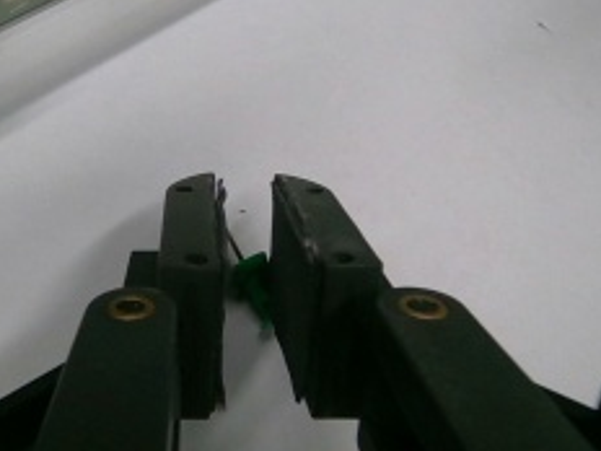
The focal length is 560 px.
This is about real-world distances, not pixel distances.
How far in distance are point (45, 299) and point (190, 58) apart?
0.223 ft

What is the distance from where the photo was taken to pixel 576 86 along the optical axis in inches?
6.74

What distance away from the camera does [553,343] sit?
0.426ft

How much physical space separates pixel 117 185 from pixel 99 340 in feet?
0.20

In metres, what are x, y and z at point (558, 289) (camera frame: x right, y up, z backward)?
(0.057, -0.014, -0.137)

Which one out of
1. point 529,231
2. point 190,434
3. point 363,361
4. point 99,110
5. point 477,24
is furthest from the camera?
point 477,24

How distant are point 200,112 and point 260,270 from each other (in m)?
0.04

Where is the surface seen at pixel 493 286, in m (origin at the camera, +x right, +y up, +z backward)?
(0.041, -0.013, -0.132)

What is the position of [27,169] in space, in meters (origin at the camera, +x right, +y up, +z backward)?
(-0.056, 0.011, -0.108)

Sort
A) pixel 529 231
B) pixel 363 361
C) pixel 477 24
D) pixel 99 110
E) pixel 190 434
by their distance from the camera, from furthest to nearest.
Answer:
1. pixel 477 24
2. pixel 529 231
3. pixel 99 110
4. pixel 190 434
5. pixel 363 361

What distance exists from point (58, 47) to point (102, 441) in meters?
0.10

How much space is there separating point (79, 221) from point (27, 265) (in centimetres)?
1.3

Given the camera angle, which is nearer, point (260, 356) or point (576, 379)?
point (260, 356)

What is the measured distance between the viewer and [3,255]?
9.9 centimetres

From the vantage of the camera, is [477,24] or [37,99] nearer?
[37,99]

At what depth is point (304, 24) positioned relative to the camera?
150mm

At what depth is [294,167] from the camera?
12.9 centimetres

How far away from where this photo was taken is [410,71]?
0.15 meters

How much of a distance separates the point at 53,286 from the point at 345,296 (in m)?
0.06

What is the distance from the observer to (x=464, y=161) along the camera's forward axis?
14.6 cm

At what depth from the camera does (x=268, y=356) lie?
10.8 centimetres

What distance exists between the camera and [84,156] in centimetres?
11.3

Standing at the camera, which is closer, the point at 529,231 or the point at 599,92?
the point at 529,231
